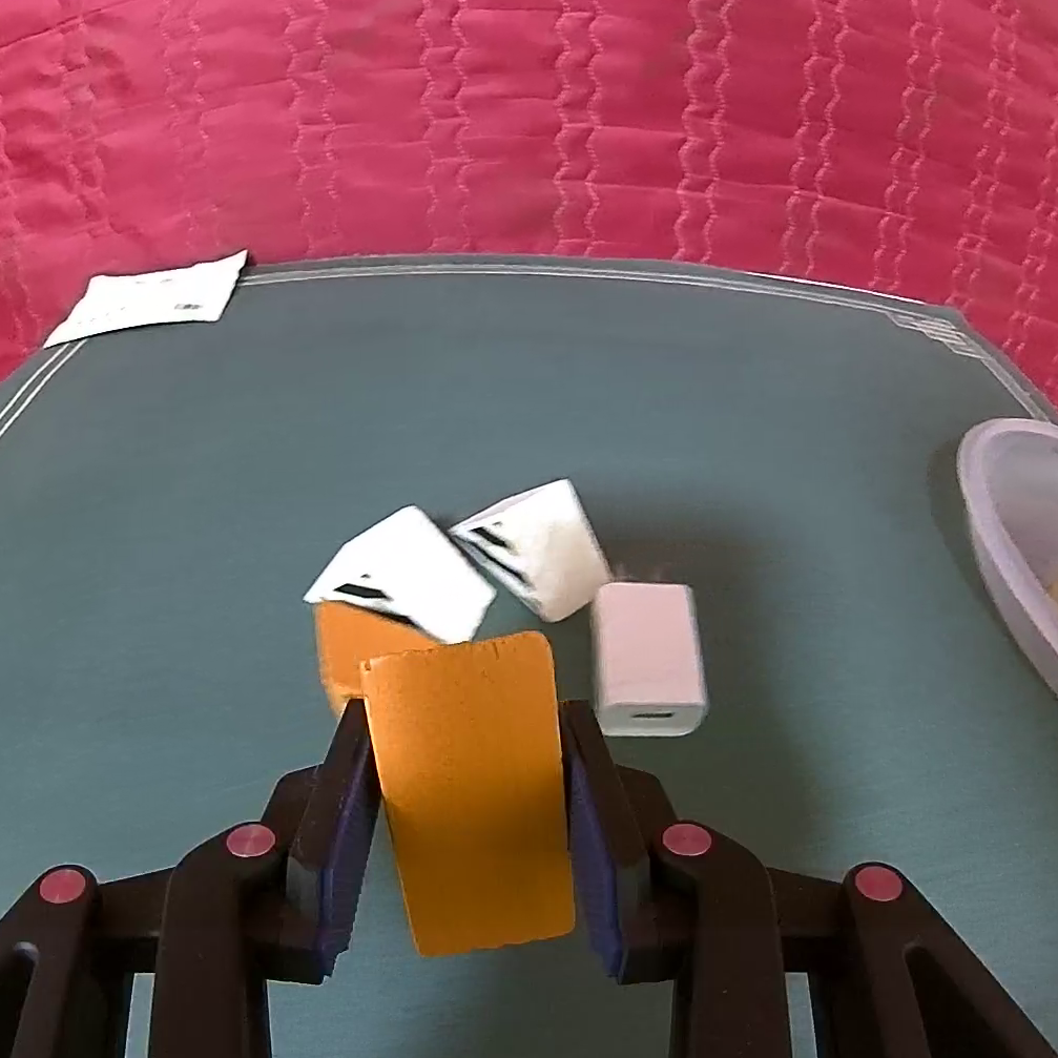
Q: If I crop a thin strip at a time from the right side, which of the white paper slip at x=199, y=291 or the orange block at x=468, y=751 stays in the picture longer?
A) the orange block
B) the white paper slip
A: B) the white paper slip
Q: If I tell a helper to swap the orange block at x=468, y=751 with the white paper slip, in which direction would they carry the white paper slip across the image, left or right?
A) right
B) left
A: A) right
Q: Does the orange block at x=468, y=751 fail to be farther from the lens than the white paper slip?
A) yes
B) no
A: A) yes
